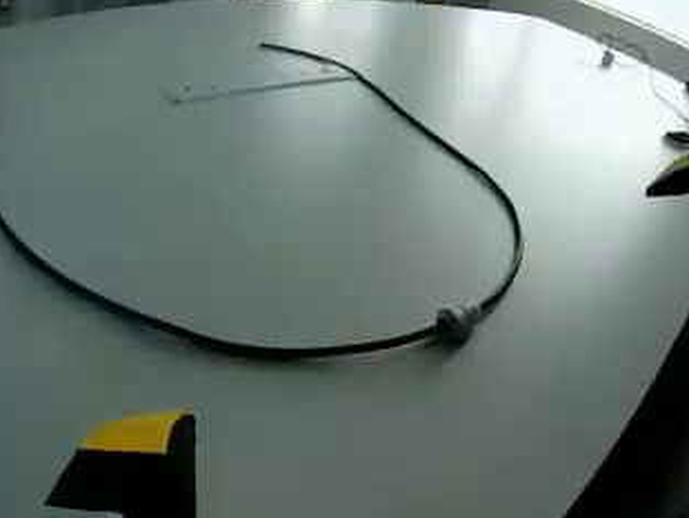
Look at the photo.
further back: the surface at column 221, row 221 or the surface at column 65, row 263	The surface at column 221, row 221
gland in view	Yep
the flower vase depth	No flower vase visible
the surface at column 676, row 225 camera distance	49cm
